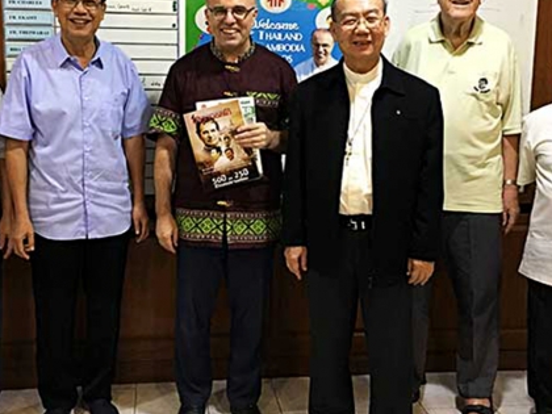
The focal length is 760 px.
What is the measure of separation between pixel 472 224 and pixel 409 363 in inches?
24.1

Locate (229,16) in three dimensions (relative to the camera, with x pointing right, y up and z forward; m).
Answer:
(-0.16, 0.63, 2.52)

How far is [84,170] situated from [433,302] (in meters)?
1.64

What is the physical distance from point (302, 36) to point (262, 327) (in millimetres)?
1182

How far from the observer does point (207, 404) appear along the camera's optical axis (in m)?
3.03

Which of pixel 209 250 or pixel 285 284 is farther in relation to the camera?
pixel 285 284

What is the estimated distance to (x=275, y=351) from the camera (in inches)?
131

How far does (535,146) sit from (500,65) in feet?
1.06

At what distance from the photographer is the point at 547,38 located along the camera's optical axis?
10.6 feet

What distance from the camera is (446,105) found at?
9.16 ft

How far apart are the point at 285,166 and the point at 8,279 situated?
4.37ft

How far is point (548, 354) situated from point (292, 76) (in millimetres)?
1372

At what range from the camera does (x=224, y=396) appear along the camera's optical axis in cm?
313

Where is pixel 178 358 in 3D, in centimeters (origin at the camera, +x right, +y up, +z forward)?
(-37, -57, 283)

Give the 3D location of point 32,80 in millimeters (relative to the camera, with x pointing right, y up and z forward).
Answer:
(-838, 434, 2588)

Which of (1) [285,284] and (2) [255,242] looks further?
(1) [285,284]

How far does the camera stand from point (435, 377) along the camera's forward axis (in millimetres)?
3367

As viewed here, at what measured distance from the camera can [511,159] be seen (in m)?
2.92

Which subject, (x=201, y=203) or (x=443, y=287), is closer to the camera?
(x=201, y=203)

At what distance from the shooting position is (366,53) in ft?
7.81

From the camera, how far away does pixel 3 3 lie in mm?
2891
